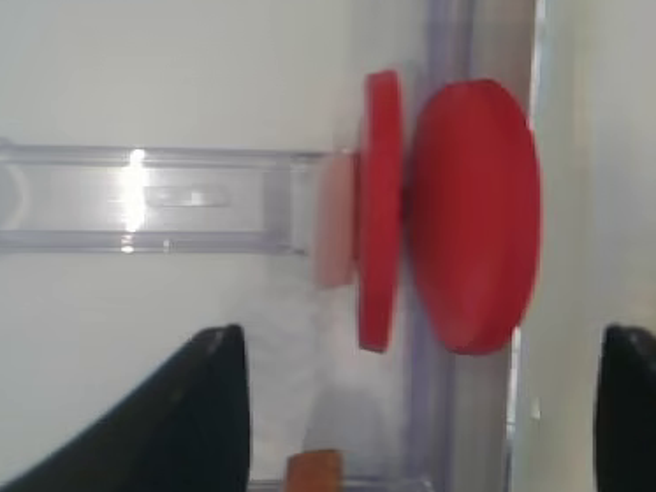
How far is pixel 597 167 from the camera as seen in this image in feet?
0.94

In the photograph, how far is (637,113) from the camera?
0.28 m

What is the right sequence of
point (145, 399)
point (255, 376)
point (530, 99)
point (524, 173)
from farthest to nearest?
point (255, 376), point (530, 99), point (524, 173), point (145, 399)

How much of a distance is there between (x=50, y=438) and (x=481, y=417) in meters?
0.14

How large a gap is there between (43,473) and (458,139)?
16.9 centimetres

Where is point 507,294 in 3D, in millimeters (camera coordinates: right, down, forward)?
(45, 12, 215)

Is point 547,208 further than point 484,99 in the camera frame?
Yes

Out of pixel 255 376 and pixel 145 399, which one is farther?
pixel 255 376

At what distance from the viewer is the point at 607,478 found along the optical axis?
0.372 ft

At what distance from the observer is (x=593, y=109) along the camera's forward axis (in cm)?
28.4

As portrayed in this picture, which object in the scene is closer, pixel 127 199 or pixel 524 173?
pixel 524 173

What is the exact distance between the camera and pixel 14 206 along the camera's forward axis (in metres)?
0.29

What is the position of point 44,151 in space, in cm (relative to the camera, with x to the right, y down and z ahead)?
(-9.1, -3.1, 29.0)

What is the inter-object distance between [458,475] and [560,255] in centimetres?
8.5

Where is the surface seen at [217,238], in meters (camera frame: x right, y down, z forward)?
(-0.037, -0.003, 0.295)

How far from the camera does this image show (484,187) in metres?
0.22

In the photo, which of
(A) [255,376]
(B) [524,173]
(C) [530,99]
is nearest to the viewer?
(B) [524,173]

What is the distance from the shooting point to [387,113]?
0.22 m

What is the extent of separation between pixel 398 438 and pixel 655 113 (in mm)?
144

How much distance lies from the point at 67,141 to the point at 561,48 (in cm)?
16.6

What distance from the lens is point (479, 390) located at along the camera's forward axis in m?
0.30

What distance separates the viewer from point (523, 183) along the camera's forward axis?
211mm

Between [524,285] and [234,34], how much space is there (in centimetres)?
13.2
